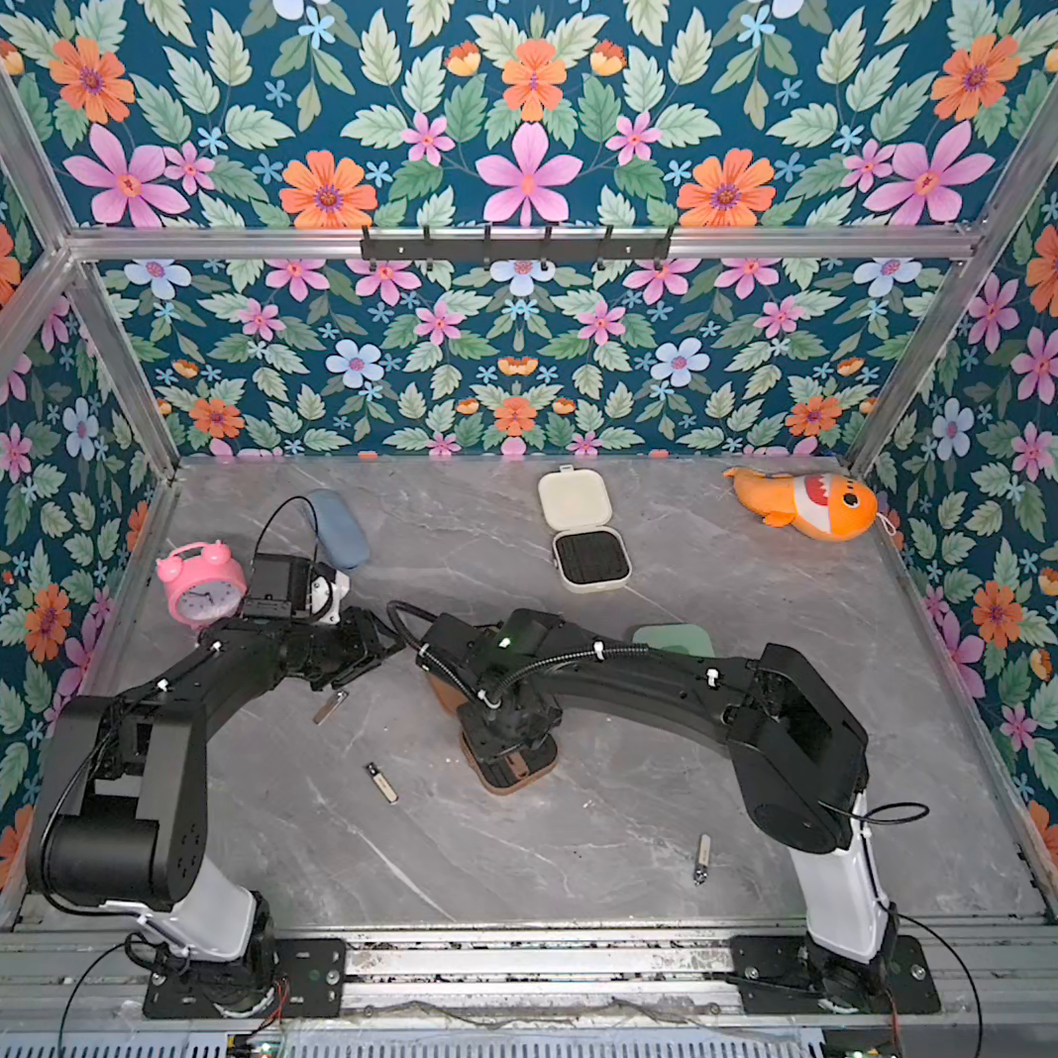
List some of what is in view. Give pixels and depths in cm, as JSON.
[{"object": "cream clipper case", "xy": [590, 555], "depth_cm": 109.8}, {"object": "small cream nail clipper", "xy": [392, 793], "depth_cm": 87.5}, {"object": "black hook rail", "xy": [546, 249], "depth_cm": 93.6}, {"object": "orange clownfish plush toy", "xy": [821, 506], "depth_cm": 106.0}]
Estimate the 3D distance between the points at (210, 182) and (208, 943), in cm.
83.4
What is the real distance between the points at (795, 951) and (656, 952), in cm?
14.5
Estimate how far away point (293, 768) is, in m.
0.901
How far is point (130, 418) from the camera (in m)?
1.161
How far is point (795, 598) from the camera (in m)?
1.061
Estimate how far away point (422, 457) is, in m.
1.258
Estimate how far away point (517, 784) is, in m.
0.873
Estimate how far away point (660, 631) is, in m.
1.021
